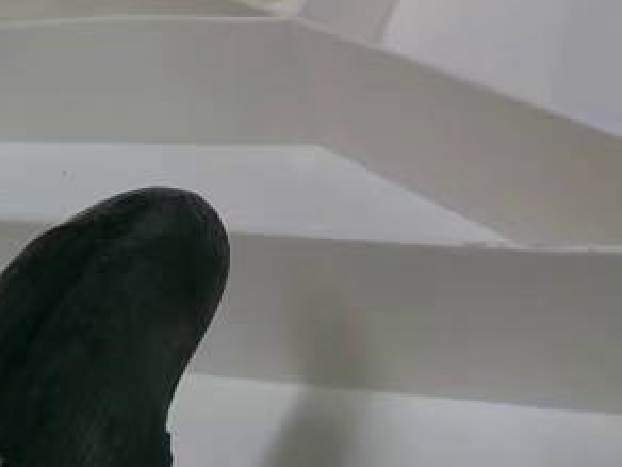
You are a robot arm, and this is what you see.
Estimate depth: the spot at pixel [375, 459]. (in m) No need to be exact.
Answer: 0.13 m
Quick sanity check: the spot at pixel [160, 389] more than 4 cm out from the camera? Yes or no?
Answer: Yes
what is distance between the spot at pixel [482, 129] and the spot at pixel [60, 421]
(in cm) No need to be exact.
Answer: 10 cm
